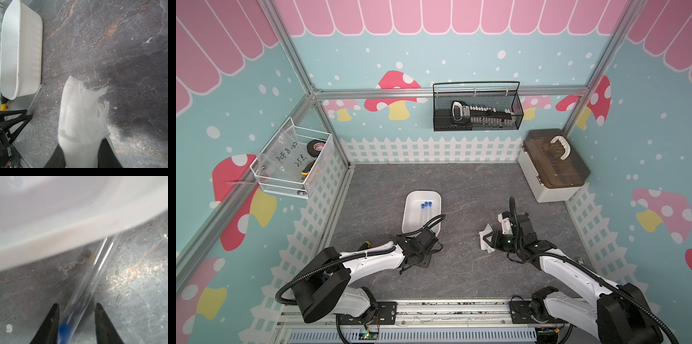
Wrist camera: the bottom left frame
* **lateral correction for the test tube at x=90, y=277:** right by 1.2 cm
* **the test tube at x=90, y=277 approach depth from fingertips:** 1.3 cm
